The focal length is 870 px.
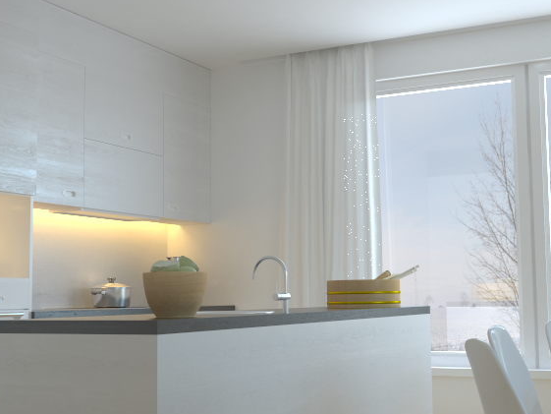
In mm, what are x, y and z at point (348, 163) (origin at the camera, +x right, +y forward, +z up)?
(491, 5843, 291)

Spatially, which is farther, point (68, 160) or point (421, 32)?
point (421, 32)

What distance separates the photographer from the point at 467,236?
560 cm

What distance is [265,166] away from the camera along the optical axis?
625cm

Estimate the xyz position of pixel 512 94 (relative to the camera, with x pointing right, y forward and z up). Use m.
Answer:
(1.52, 5.52, 0.72)

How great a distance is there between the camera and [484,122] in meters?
5.60

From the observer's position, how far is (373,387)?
12.4 ft

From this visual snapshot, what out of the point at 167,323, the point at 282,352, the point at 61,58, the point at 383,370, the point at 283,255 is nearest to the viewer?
the point at 167,323

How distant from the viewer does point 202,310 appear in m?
5.90

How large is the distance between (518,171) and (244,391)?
3210 mm

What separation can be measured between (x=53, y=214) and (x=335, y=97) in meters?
2.02

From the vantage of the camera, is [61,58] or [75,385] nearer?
[75,385]

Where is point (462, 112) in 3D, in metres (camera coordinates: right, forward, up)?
(1.23, 5.68, 0.62)

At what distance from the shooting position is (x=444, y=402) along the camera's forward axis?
548 centimetres

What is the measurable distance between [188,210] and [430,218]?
67.1 inches

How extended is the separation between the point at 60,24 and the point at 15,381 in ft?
9.74

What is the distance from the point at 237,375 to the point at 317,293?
10.3ft

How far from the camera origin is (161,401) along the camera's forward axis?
241 cm

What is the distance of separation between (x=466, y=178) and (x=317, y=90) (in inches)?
47.2

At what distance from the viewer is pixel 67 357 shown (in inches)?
101

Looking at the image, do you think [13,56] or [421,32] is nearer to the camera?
[13,56]

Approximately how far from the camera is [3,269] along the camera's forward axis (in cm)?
461

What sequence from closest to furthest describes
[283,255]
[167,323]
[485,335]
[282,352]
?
[167,323], [282,352], [485,335], [283,255]
